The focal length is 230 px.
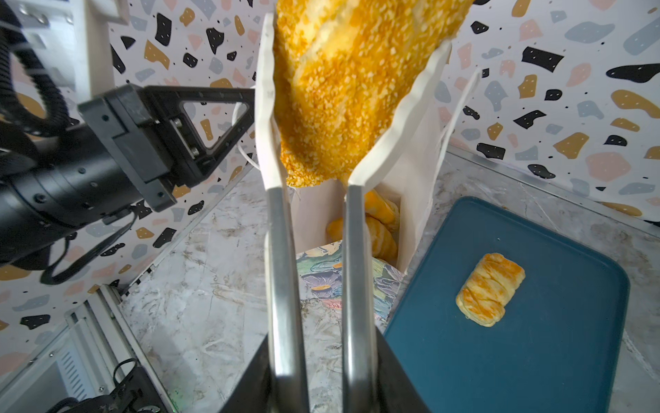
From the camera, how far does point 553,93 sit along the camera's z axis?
1.328ft

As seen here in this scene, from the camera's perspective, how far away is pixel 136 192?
0.160 meters

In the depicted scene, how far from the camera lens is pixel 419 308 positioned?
0.407 m

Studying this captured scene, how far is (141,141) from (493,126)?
1.973 feet

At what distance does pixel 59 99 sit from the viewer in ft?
0.456

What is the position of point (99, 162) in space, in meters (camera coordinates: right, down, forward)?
(-0.145, -0.026, 0.143)

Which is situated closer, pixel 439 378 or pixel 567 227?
pixel 439 378

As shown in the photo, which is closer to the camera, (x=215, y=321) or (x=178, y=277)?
(x=215, y=321)

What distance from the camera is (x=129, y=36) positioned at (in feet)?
1.272

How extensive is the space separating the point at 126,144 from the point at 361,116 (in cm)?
13.2

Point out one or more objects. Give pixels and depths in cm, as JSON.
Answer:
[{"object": "plaited pastry", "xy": [490, 287], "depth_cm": 36.4}]

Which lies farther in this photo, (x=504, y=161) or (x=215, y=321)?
(x=504, y=161)

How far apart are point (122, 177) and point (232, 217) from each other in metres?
0.426

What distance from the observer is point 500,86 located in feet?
1.453

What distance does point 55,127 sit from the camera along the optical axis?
13.7 centimetres

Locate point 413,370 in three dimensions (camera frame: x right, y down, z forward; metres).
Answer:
(0.129, 0.239, 0.369)

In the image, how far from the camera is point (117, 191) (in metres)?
0.152

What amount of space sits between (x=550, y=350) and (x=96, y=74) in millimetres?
586
